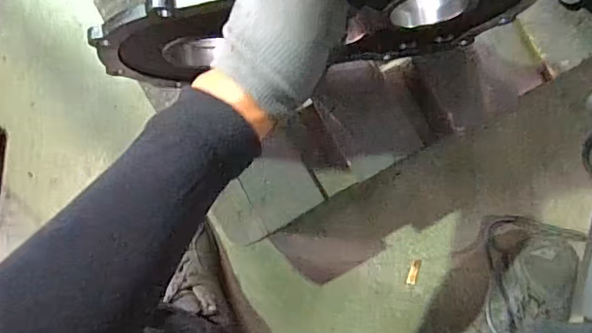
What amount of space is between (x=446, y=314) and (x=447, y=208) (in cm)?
15.0

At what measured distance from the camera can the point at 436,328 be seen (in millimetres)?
710

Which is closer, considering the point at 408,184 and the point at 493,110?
the point at 493,110

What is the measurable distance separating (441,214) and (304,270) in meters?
0.212

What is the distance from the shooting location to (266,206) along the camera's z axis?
60.7 cm

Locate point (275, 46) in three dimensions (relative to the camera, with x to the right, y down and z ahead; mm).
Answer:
(-12, -75, 323)

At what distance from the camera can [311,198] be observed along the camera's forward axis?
61.0 centimetres

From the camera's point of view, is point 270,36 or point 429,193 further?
point 429,193

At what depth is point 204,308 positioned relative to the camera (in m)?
0.652

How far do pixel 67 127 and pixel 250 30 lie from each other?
55.9 centimetres

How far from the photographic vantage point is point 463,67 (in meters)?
0.578

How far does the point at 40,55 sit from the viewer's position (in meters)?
0.791

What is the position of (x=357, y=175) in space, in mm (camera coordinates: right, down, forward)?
(76, 11, 602)

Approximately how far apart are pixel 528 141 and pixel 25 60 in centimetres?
73.3

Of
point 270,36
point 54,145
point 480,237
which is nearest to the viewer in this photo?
point 270,36

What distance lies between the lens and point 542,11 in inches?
21.69

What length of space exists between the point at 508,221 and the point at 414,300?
17.4 centimetres

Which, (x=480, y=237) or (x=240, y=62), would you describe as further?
(x=480, y=237)

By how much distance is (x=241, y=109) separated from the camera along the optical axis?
12.66 inches

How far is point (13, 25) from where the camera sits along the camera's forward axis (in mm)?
798

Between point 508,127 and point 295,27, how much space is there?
1.455 feet

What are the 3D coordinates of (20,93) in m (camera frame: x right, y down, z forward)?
(-0.403, -0.108, 0.796)

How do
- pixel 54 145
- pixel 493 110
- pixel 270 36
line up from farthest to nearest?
1. pixel 54 145
2. pixel 493 110
3. pixel 270 36
